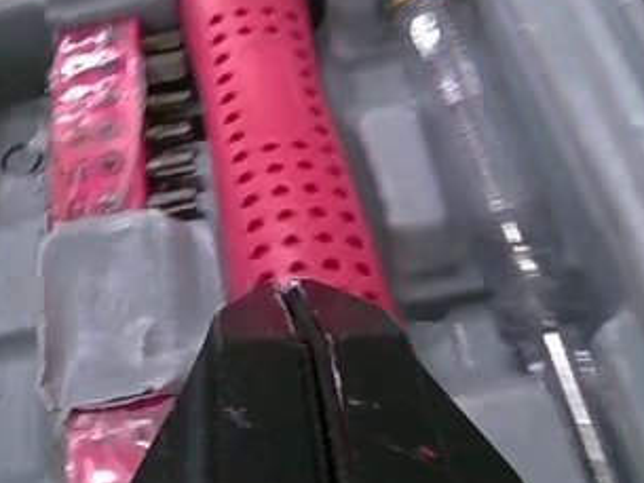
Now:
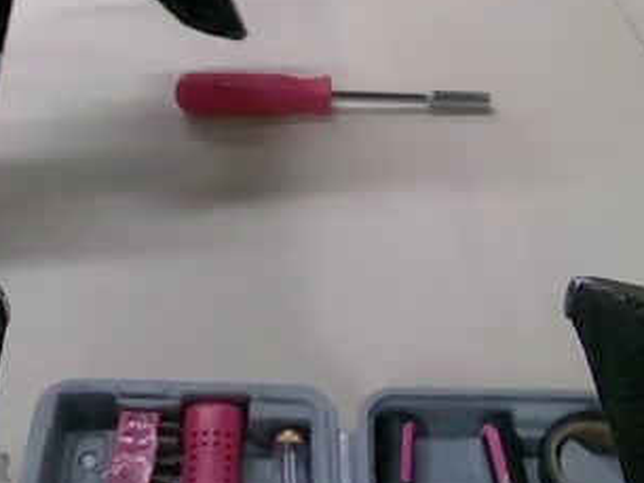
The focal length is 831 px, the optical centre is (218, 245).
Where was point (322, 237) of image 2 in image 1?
out of view
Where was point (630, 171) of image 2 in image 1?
out of view
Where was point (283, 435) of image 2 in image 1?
out of view
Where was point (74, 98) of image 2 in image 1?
out of view
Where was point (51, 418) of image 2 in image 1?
out of view
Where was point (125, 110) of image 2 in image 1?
out of view
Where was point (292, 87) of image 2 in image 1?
out of view
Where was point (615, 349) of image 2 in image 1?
on the gripper
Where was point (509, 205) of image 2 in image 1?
out of view
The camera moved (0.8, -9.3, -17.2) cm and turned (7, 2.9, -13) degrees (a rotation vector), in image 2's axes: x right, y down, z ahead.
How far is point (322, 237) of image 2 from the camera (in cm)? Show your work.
In image 1: out of view, so can't triangulate
Depth ≈ 40.9 cm
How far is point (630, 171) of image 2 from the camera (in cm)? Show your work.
In image 1: out of view, so can't triangulate
Depth ≈ 43.4 cm
